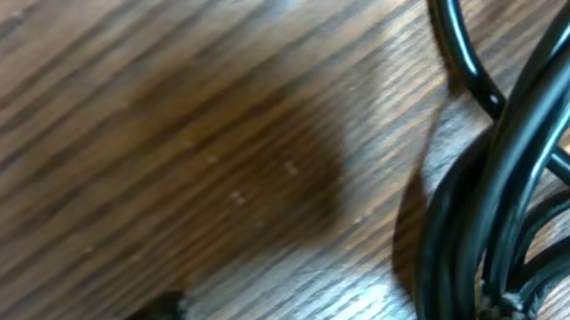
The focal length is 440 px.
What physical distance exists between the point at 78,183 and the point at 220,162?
0.027 meters

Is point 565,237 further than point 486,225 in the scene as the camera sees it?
Yes

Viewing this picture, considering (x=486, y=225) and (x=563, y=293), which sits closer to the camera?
(x=486, y=225)

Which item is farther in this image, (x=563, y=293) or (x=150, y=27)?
(x=563, y=293)

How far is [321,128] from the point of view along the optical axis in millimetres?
93

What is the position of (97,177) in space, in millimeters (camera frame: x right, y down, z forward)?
(-36, 4, 92)

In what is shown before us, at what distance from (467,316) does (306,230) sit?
0.131 feet

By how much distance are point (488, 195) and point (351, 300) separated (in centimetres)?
4.3

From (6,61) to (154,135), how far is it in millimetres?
28

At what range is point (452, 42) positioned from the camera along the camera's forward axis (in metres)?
0.088

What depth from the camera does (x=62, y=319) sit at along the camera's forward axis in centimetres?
10.0

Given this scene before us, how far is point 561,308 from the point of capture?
113 mm

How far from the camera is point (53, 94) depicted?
8.7cm

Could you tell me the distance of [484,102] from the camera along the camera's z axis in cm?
9.1

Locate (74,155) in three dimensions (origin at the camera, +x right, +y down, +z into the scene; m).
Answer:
(-0.040, -0.001, 0.091)

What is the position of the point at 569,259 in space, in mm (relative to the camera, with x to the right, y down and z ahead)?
(67, 24, 97)

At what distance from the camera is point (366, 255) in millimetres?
102

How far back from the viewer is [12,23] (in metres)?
0.084

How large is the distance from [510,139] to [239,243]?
0.060 m

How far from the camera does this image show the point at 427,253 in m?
0.094
